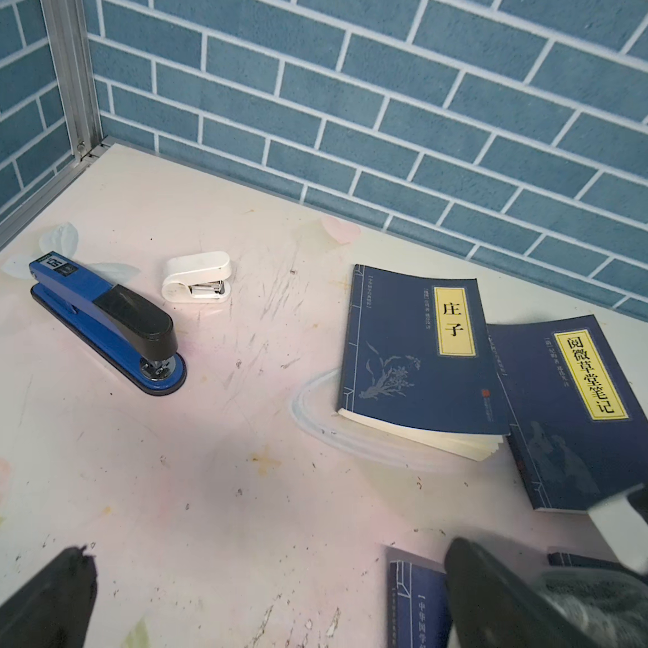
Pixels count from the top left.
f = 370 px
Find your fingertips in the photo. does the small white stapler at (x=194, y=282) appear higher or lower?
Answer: higher
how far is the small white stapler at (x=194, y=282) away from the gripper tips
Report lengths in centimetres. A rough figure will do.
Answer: 28 cm
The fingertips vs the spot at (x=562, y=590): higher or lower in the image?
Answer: higher
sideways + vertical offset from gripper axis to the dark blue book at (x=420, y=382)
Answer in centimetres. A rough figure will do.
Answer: right 13 cm / down 9 cm
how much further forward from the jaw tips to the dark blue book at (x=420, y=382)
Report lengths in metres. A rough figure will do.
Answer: 0.21 m
